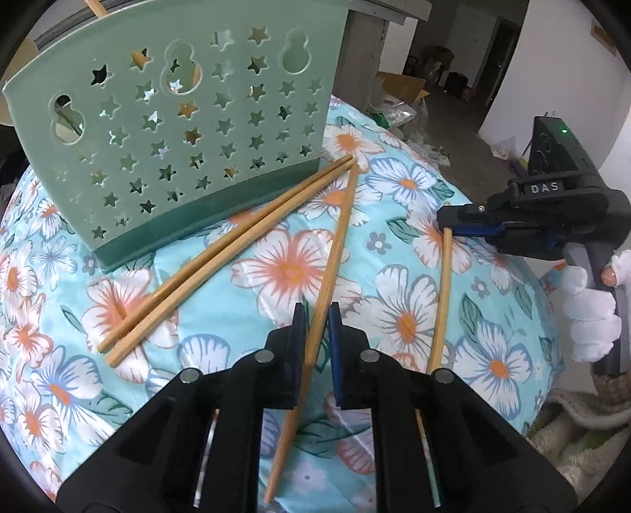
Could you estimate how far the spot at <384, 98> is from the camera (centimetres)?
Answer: 69.4 centimetres.
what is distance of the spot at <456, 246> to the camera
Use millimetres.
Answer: 168 millimetres.
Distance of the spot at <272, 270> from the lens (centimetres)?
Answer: 13.4 centimetres.
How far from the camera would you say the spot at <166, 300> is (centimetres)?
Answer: 10.8 centimetres.
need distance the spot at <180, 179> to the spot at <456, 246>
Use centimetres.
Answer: 19.6 centimetres.
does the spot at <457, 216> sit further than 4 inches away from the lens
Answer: Yes.
